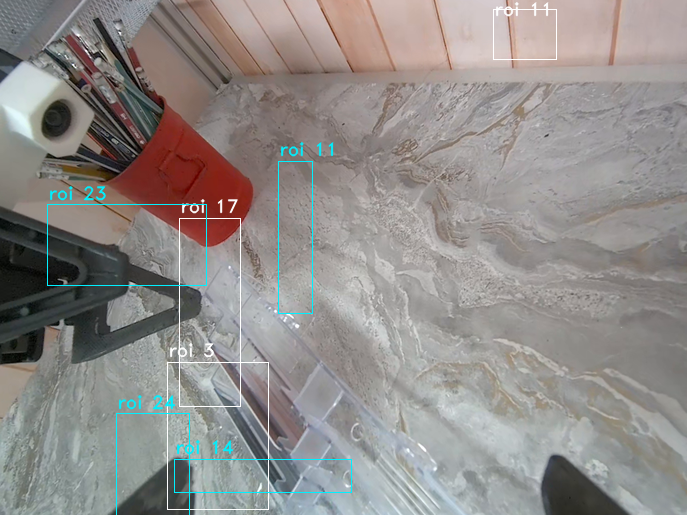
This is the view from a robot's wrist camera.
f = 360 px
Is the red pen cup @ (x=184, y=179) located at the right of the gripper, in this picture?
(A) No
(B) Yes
A
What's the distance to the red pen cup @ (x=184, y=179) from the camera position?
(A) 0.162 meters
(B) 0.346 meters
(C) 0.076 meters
B
